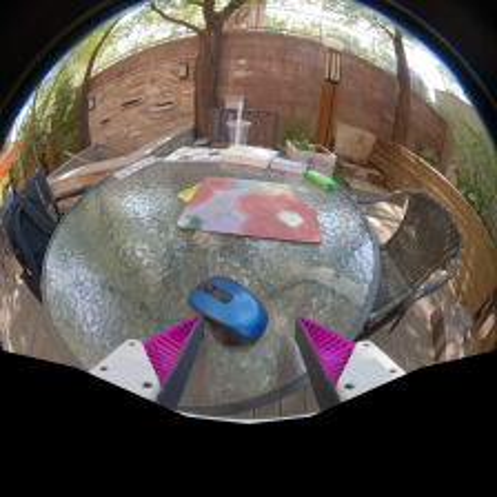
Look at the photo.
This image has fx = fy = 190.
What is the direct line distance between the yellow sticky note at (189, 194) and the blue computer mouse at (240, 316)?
~30.7 centimeters

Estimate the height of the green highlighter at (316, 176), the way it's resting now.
~2.3 centimeters

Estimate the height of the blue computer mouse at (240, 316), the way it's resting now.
~2.5 centimeters

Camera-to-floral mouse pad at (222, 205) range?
~37.1 centimeters

